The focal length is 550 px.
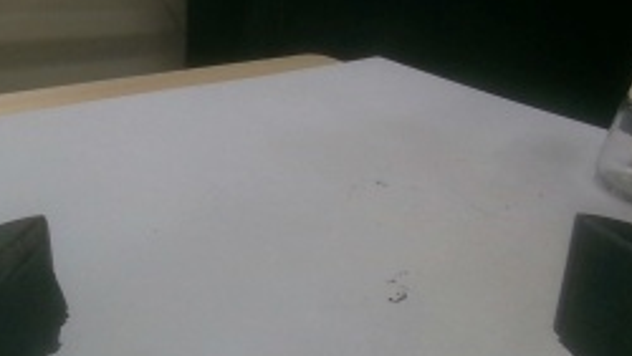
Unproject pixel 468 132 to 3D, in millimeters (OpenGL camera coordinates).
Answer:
(139, 41, -527)

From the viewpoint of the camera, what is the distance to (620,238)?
8.2cm

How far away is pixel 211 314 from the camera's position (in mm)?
241

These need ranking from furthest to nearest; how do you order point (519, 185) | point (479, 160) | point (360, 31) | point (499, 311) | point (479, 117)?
point (360, 31) > point (479, 117) > point (479, 160) > point (519, 185) > point (499, 311)

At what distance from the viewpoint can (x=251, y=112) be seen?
0.474 metres

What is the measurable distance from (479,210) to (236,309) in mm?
203

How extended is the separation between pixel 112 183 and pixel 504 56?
695mm

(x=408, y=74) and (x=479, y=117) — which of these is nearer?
(x=479, y=117)

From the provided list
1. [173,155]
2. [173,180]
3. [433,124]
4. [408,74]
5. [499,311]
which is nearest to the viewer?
[499,311]

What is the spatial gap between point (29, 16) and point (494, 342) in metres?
1.536

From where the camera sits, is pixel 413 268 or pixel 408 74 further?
pixel 408 74

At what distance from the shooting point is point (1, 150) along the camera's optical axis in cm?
33.7

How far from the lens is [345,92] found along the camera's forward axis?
0.571m

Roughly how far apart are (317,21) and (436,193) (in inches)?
34.05

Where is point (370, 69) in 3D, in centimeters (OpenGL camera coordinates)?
(6.2, 12.8, -66.9)

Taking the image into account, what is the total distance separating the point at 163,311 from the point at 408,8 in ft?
2.827

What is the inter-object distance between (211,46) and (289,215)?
1.335m

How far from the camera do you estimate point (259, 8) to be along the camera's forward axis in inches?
53.91

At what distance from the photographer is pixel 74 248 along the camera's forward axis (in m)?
0.263

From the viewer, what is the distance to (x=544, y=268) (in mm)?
333

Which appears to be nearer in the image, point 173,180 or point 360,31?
point 173,180

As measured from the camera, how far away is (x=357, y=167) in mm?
414

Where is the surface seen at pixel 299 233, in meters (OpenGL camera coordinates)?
(-0.010, -0.032, -0.316)
